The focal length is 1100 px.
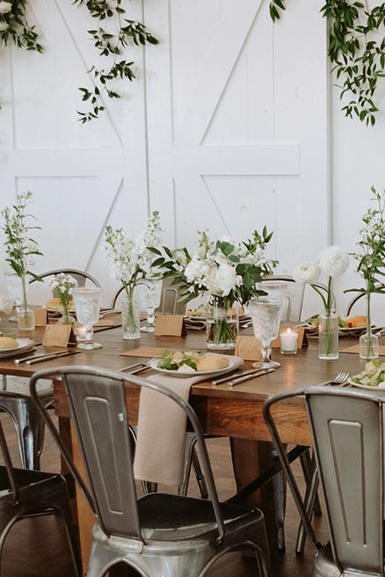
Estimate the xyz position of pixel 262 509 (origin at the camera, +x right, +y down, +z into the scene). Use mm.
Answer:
(236, 740, 3698)

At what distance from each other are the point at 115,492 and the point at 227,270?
0.85m

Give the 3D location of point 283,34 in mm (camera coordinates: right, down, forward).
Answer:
(485, -1352, 5833)

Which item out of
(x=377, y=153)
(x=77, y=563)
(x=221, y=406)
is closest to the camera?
(x=221, y=406)

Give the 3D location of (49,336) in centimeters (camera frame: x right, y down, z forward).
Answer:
(-49, 16, 376)

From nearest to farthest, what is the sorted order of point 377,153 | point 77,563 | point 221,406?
point 221,406 < point 77,563 < point 377,153

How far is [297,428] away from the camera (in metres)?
2.84

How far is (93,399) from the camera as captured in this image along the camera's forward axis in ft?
9.39

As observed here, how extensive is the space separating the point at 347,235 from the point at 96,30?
6.20 feet

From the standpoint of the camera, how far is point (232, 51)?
6012 millimetres

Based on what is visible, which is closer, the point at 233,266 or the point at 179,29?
the point at 233,266

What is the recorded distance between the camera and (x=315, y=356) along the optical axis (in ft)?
11.5

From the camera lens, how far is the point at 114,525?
2.95 meters

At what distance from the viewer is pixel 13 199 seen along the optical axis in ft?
22.7

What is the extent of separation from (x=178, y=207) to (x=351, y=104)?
1.21 m

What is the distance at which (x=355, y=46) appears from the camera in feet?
18.4

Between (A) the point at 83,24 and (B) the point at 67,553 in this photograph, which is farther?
(A) the point at 83,24

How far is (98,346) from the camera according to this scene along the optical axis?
3775mm

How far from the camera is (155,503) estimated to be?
3.17 metres

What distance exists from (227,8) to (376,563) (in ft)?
13.3

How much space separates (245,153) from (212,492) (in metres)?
3.51

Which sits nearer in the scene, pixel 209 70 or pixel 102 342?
pixel 102 342

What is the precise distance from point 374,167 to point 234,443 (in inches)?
92.4
